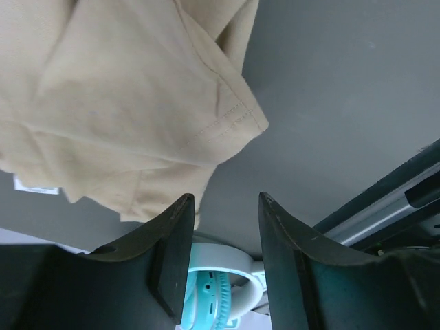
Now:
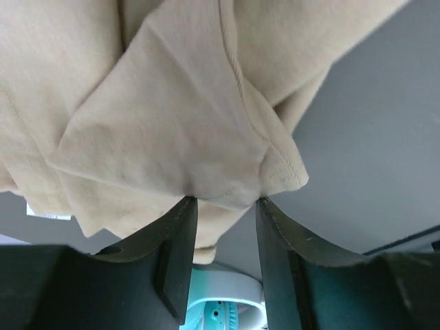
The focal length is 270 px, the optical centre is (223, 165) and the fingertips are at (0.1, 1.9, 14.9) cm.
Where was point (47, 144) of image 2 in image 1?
[23, 106]
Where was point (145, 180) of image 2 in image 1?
[116, 133]
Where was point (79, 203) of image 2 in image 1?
[60, 168]
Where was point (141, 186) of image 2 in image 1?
[114, 141]
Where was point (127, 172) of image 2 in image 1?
[98, 126]
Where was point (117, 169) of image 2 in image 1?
[88, 123]
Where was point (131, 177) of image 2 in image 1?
[103, 131]
